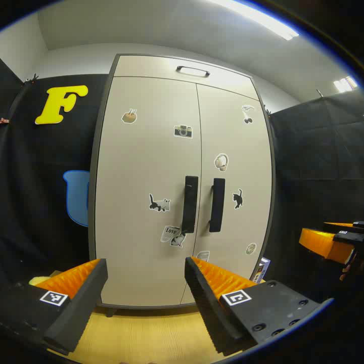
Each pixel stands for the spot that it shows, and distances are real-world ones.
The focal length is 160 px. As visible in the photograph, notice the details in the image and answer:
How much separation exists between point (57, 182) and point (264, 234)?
0.891 metres

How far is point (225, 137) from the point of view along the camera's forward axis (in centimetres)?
42.4

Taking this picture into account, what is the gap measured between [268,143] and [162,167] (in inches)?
13.81

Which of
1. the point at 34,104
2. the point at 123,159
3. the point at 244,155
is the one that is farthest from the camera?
the point at 34,104

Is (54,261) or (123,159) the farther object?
(54,261)

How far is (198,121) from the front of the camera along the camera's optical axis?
408mm

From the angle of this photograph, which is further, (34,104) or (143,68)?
(34,104)

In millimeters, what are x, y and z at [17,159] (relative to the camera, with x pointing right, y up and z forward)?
(-825, 144, 497)

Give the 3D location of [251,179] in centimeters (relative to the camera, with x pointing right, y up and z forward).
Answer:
(20.2, 0.9, 43.6)

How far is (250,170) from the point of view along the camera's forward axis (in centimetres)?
43.7

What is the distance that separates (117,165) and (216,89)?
16.00 inches

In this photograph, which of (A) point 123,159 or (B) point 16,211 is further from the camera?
(B) point 16,211

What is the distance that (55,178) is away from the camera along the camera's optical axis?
59.5 cm

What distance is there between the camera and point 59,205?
1.967ft

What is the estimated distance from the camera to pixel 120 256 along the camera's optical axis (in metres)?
0.343

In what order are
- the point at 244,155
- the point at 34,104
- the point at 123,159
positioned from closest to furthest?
the point at 123,159
the point at 244,155
the point at 34,104

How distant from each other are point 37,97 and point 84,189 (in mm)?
752

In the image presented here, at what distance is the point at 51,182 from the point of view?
589mm

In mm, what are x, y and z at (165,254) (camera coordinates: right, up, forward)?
(-34, -209, 373)

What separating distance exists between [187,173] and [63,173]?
0.608 meters

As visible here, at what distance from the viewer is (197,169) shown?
1.307 ft

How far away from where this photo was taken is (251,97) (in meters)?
0.470

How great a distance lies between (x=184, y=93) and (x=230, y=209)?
385 mm
